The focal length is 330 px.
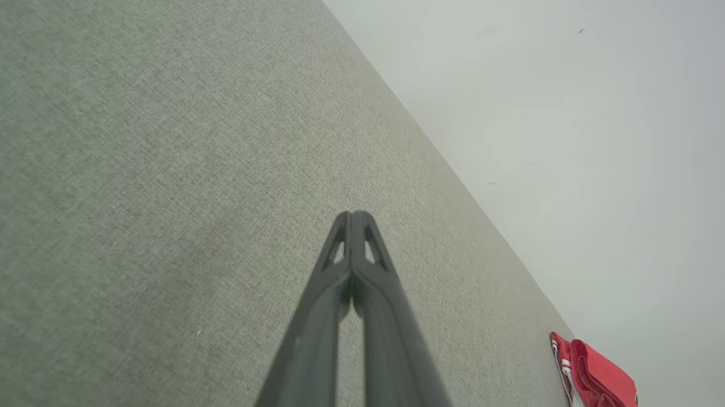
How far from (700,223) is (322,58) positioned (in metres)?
0.816

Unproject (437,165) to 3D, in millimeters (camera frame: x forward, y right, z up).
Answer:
(386, 87, 45)

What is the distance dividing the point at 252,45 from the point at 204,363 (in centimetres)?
18.9

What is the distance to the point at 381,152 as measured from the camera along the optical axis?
28.2 centimetres

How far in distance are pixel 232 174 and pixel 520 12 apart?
20.32 inches

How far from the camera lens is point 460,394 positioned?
23.8 centimetres

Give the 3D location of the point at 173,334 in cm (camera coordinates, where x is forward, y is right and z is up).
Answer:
(12.3, -7.3, -5.0)

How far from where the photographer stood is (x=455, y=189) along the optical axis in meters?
0.398

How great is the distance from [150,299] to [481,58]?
565 mm

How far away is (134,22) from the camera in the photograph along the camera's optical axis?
0.497 feet

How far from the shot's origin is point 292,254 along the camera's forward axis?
0.172 m

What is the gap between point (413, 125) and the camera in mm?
388

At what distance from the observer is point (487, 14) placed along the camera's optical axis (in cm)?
48.8

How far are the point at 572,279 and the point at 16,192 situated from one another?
0.953 metres

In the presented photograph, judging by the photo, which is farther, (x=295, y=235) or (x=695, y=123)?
(x=695, y=123)

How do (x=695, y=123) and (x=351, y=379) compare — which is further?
(x=695, y=123)

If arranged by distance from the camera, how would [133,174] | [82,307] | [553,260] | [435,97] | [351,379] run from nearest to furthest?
[82,307]
[133,174]
[351,379]
[435,97]
[553,260]

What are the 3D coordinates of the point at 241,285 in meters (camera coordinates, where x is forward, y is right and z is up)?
(0.147, -0.055, -0.037)

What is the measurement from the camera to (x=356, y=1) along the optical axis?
50.5cm

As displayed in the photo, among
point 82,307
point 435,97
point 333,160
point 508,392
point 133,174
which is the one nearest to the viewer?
point 82,307

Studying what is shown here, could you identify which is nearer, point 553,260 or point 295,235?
point 295,235

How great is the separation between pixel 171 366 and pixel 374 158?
194 millimetres

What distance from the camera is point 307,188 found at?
0.196 m
